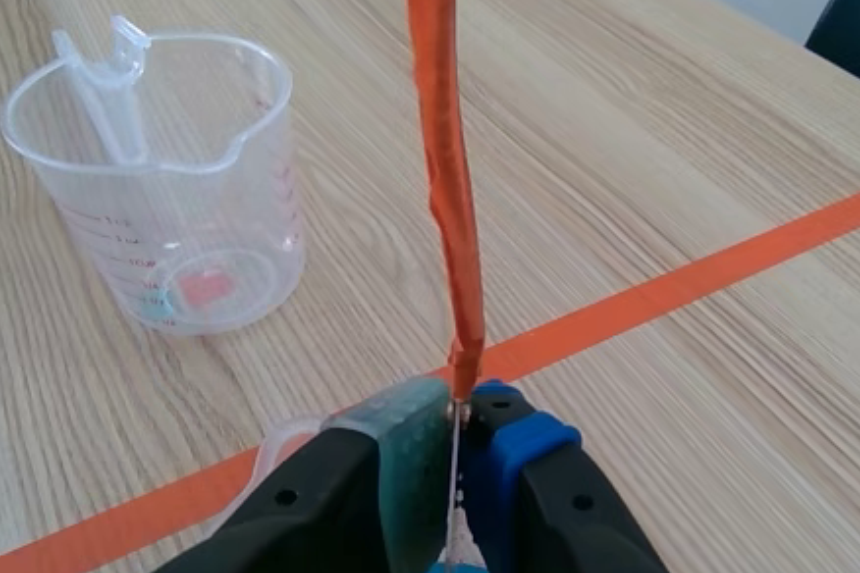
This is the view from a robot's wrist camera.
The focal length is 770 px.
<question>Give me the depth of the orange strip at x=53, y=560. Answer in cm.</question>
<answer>24.3 centimetres</answer>
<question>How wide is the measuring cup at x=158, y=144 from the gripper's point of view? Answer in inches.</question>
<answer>3.0 inches</answer>
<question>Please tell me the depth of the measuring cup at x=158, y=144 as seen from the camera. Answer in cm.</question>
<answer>30.7 centimetres</answer>
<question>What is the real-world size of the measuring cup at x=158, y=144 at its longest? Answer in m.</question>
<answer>0.113 metres</answer>
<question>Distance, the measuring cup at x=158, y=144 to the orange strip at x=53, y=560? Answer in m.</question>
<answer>0.167 metres</answer>
